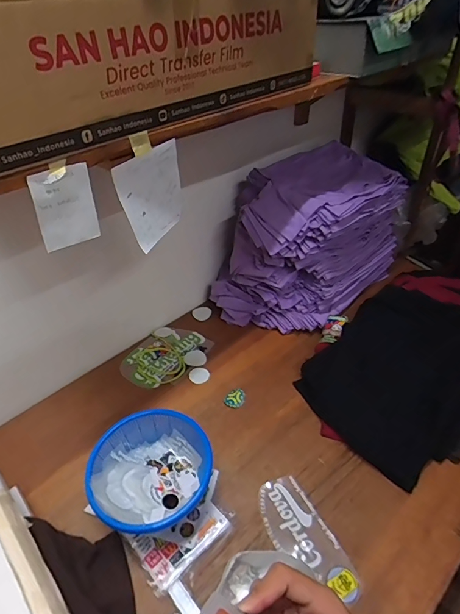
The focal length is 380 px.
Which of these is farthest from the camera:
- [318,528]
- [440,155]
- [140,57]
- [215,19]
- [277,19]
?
[440,155]

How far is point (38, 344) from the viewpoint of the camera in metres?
1.020

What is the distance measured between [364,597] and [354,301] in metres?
0.822

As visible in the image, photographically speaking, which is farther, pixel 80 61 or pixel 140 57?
pixel 140 57

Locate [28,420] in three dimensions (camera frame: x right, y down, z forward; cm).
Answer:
(-52.5, 29.6, 98.1)

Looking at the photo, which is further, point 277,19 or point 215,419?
point 215,419

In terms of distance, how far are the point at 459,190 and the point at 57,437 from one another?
1.919 m

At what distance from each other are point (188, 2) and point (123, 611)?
925mm

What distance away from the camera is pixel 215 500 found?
30.92 inches

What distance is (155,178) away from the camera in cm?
58.5

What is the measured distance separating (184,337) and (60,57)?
814 mm

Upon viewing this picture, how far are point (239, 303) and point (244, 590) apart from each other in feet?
2.306

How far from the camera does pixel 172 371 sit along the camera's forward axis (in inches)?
41.38

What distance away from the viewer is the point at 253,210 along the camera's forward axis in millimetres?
976

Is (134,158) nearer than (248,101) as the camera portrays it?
Yes

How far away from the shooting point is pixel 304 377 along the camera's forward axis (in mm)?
1010

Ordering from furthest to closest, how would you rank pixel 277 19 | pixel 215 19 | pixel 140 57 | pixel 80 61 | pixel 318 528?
1. pixel 318 528
2. pixel 277 19
3. pixel 215 19
4. pixel 140 57
5. pixel 80 61

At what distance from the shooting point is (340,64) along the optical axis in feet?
2.489

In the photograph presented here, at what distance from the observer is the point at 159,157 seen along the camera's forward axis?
56.7 centimetres

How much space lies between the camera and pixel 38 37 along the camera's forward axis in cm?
39.5

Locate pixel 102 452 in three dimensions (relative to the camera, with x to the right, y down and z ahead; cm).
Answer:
(-26.3, 30.0, 77.8)

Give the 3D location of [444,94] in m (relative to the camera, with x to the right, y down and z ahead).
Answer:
(0.620, -0.613, 1.105)

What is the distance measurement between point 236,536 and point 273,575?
51.1cm
